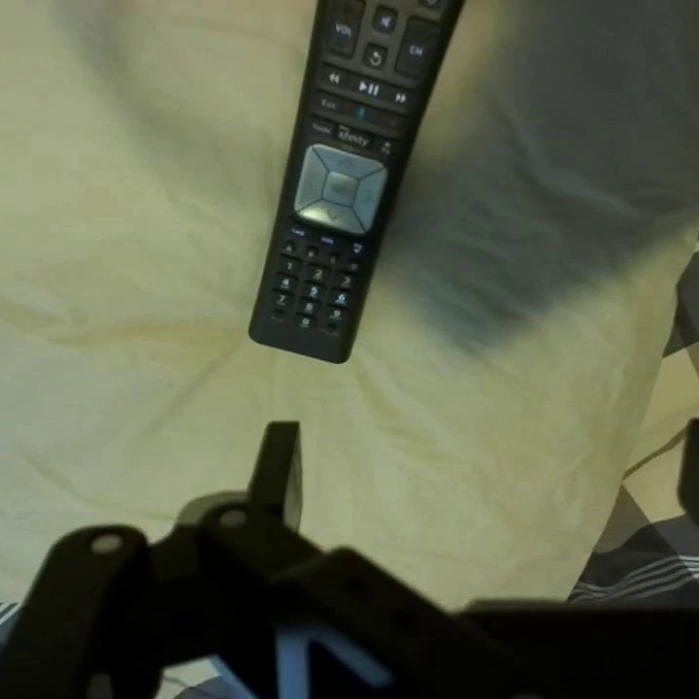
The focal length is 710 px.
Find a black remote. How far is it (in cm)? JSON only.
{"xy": [382, 37], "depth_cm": 23.7}
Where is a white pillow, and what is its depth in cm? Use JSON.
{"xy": [41, 142], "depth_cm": 29.4}
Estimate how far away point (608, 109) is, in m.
0.276
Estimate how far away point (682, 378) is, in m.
0.448
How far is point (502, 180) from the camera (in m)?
0.288
